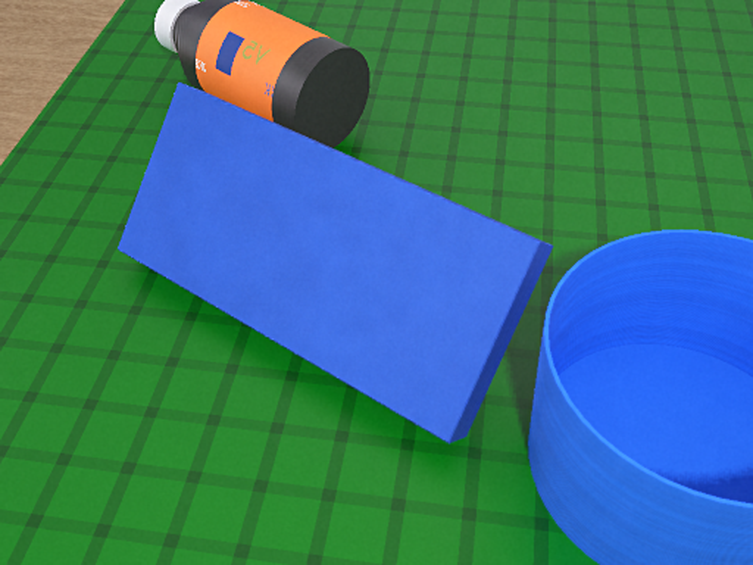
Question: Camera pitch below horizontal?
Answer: approximately 46°

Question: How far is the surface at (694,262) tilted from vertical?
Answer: approximately 2°

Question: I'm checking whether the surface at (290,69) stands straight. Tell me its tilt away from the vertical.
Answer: approximately 52°

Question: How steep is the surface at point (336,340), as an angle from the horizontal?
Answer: approximately 48°

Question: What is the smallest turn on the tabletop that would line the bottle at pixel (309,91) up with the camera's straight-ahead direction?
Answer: approximately 48°

